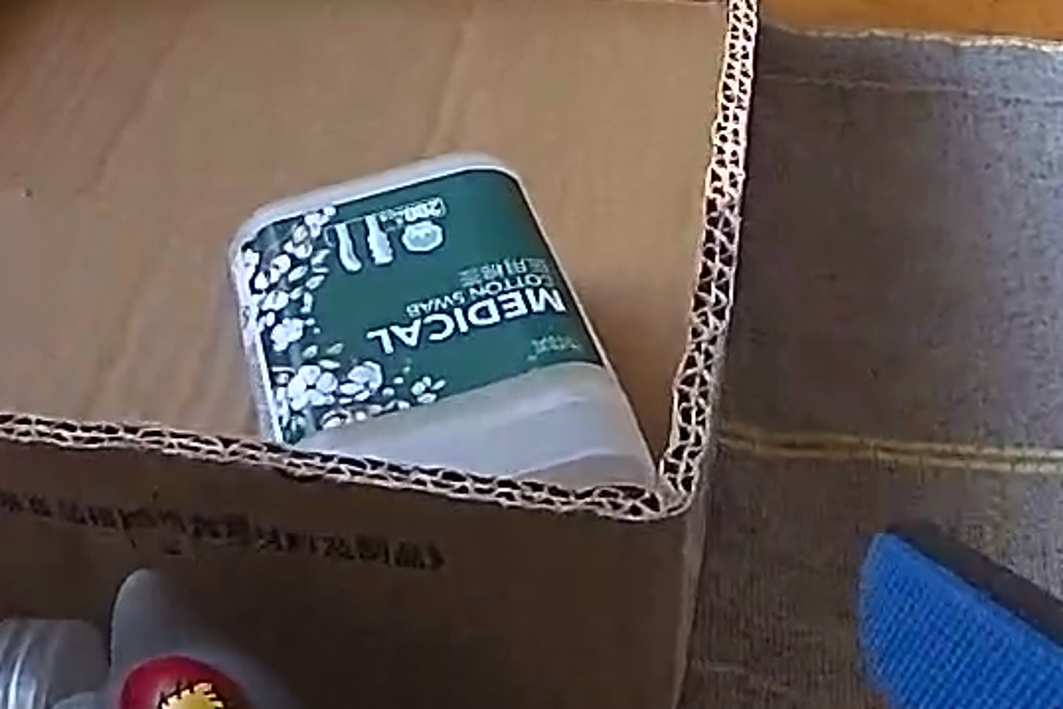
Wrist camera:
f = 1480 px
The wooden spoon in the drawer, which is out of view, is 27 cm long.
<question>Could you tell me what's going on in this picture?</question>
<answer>A container of medical cotton swabs sits in the corner of an open cardboard box, with grey fabric and a blue textured object off to the right.</answer>
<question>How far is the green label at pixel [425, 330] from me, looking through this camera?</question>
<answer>about 10.5 inches</answer>
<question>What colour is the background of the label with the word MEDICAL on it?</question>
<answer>The label's background is dark green.</answer>
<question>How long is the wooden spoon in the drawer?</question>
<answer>27 cm</answer>
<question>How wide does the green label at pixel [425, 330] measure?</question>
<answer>about 2.3 inches</answer>
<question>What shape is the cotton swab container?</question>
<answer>It is roughly rectangular with rounded corners.</answer>
